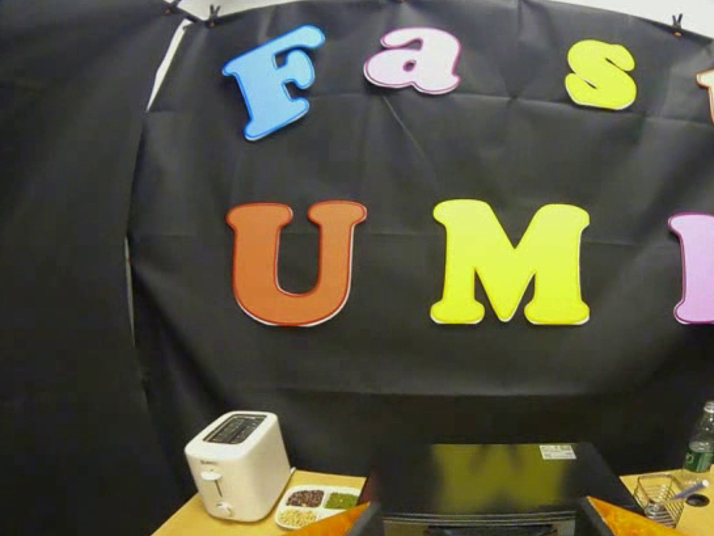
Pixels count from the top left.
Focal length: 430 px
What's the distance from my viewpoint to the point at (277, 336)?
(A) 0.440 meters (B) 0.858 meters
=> (B)
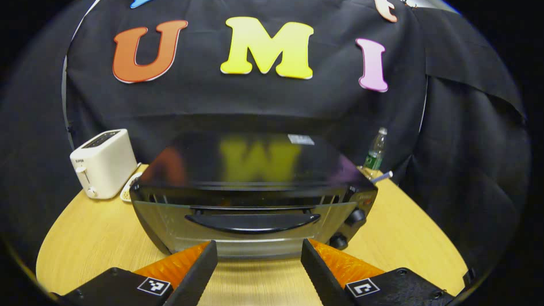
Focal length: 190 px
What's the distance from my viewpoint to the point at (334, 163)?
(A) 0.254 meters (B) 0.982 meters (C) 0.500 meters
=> (A)
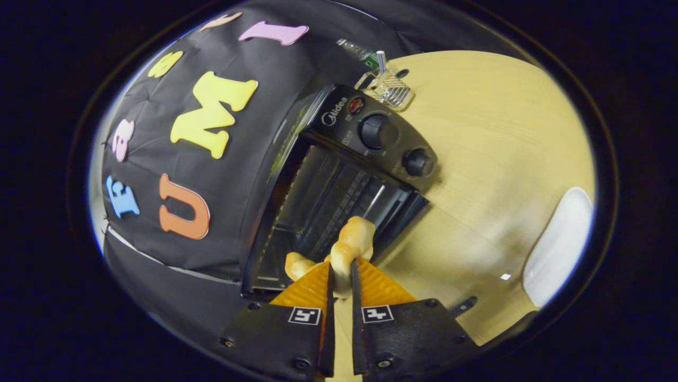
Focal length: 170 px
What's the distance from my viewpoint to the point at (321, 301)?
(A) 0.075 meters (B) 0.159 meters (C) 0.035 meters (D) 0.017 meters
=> (A)
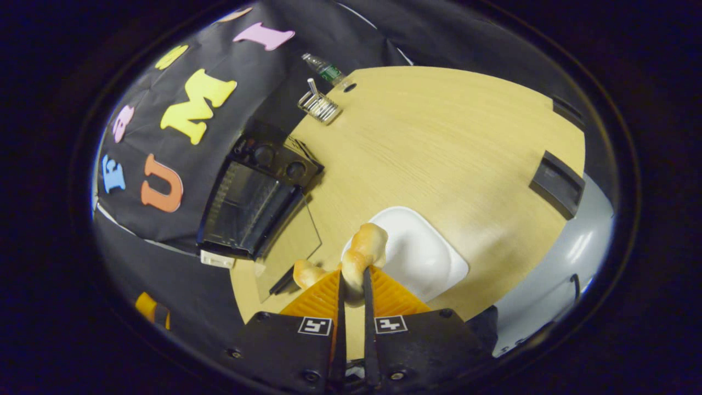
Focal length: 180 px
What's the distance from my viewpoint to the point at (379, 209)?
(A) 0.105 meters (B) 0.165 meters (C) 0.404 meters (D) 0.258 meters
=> (D)
